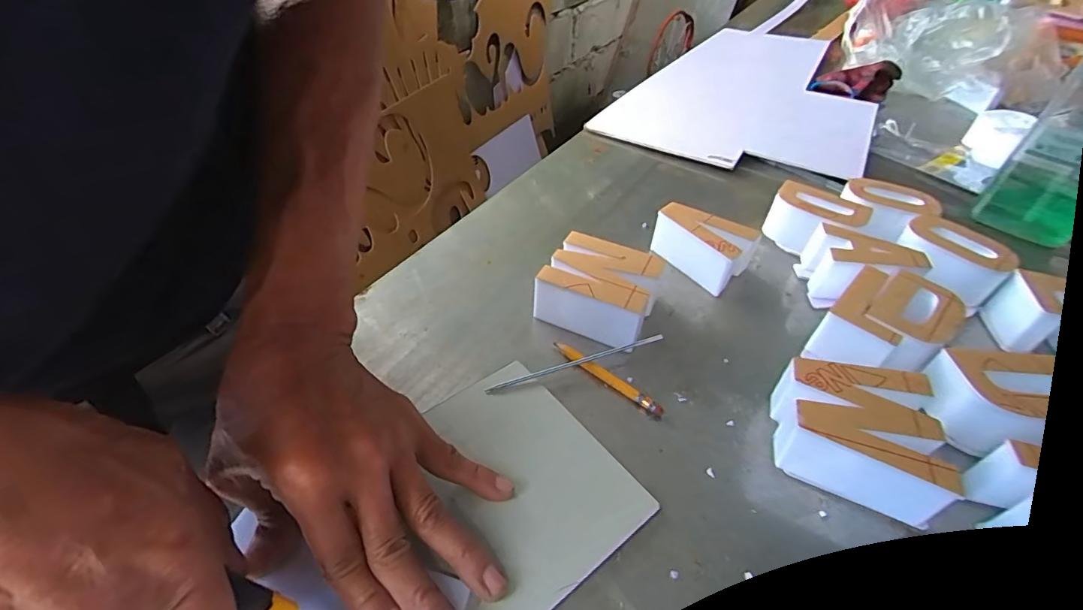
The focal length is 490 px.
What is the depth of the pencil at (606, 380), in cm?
35.0
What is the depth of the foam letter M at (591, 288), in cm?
39.0
